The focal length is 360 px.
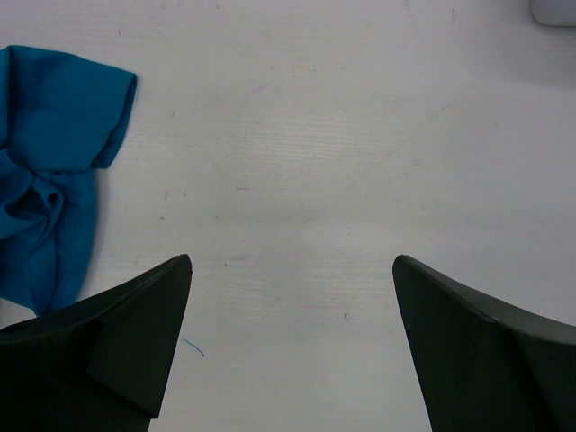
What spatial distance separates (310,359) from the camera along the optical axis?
315 mm

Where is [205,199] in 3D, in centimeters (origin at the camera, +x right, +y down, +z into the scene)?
(-7.5, -1.9, 29.7)

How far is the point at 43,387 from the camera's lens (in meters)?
0.063

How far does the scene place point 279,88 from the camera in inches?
11.45

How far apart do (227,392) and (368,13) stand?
1.137 ft

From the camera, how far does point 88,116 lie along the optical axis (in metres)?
0.280

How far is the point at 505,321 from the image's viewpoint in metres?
0.079

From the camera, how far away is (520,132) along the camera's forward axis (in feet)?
0.991

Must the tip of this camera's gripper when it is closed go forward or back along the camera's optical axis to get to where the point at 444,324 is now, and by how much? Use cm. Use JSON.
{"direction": "back", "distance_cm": 4.8}

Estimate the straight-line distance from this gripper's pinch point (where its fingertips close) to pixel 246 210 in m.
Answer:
0.158

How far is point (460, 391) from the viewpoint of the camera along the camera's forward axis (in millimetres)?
92

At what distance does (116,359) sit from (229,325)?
8.96 inches

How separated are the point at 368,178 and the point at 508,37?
0.546 ft

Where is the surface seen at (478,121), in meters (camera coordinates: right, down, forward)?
(0.156, -0.086, 0.300)

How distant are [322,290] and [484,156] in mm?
182

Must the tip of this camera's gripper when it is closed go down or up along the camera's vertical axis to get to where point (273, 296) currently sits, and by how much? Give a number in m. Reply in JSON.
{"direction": "down", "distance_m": 0.047}

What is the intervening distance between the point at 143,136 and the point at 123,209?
0.206ft

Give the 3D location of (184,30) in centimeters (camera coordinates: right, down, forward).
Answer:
(-8.9, -15.5, 28.3)

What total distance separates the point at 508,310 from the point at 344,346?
245 mm

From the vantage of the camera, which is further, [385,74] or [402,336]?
[402,336]

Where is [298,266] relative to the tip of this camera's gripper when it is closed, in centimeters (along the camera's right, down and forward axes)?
(0.4, 2.1, 15.7)

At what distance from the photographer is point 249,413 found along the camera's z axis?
0.318 meters

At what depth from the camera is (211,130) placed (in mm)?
292
